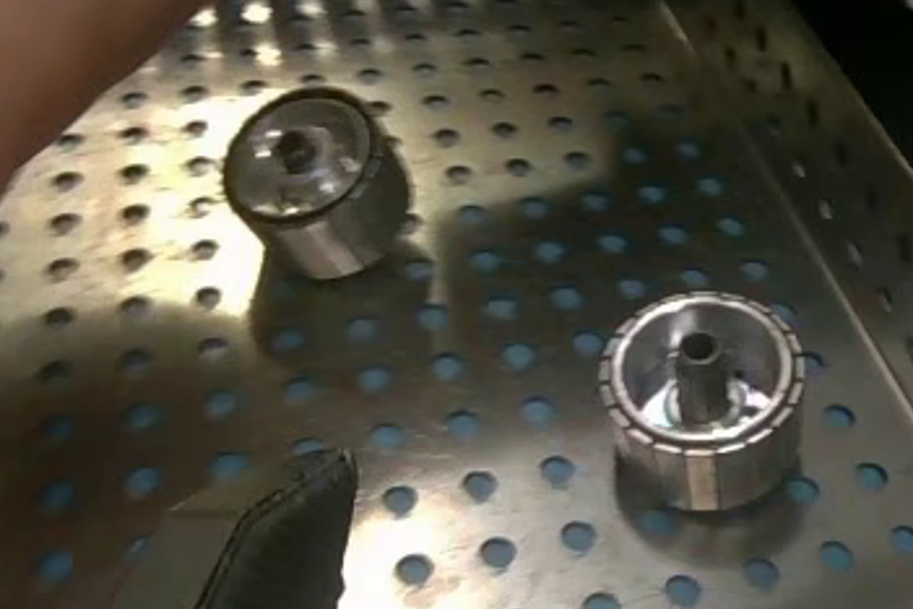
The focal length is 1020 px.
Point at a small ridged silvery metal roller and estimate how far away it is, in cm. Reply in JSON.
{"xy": [703, 370], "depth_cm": 17.5}
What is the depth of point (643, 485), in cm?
19.0
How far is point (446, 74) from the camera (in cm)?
27.3
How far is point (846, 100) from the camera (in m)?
0.22
